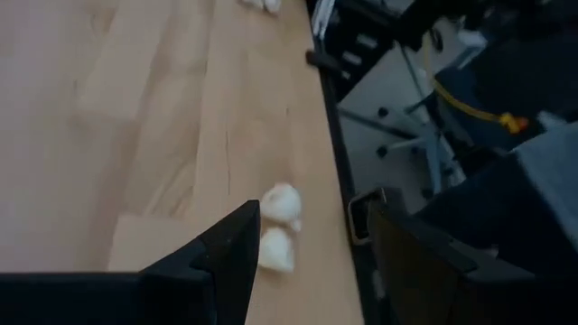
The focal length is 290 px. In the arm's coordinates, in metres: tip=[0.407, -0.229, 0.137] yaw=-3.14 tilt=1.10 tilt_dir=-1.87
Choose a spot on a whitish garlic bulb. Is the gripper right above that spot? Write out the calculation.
Whitish garlic bulb: at (275, 246)
Spot straight below the gripper: (211, 296)
Gap right in the image ≈ 0.036 m
Gap up in the image ≈ 0.035 m
Image right, in the arm's axes = (cos(yaw), sin(yaw)) = (cos(-3.14), sin(-3.14)) = (-1.000, -0.002)
Image up, in the arm's axes = (-sin(yaw), cos(yaw)) = (0.002, -1.000)
Move = gap right · image right + gap up · image up = 0.036 · (-1.000, -0.002) + 0.035 · (0.002, -1.000) = (-0.036, -0.035) m
Goal = tip + move = (0.407, -0.229) + (-0.036, -0.035) = (0.371, -0.264) m
Length of the move = √((-0.036)² + (-0.035)²) = 0.050 m
Lined up (within 0.02 m)? 0.050 ≥ 0.02, so no
